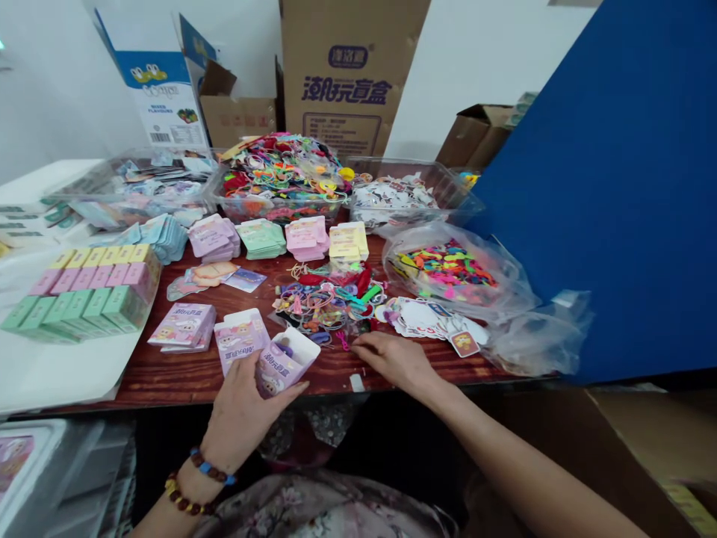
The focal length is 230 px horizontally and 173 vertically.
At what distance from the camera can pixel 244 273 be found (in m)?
0.484

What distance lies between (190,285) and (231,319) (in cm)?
14.6

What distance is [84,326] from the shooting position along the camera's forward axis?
27.4cm

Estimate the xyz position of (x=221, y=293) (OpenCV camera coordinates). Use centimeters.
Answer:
(-27.6, 6.4, 43.0)

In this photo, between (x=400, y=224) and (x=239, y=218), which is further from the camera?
(x=400, y=224)

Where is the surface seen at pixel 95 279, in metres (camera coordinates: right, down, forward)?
(-0.424, 0.022, 0.307)

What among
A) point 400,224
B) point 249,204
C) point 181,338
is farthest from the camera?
point 400,224

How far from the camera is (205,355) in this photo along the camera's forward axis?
33.6 cm

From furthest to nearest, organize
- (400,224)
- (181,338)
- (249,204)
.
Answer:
(400,224) > (249,204) > (181,338)

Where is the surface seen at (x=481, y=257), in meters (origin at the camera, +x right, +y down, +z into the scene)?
(0.245, -0.031, 0.536)

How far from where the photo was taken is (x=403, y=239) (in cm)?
50.9

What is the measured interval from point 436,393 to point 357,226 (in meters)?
0.448

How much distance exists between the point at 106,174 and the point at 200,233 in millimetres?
453

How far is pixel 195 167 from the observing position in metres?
0.709

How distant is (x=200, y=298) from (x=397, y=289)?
0.409m

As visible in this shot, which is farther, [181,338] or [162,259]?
[162,259]

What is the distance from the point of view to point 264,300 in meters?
0.438

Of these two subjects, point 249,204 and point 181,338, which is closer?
point 181,338

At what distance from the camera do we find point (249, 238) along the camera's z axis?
49.5cm

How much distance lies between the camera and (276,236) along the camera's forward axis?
1.687 ft

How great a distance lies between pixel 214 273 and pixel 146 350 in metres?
0.221

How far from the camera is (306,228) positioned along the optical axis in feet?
1.713

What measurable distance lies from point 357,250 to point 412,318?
8.44 inches
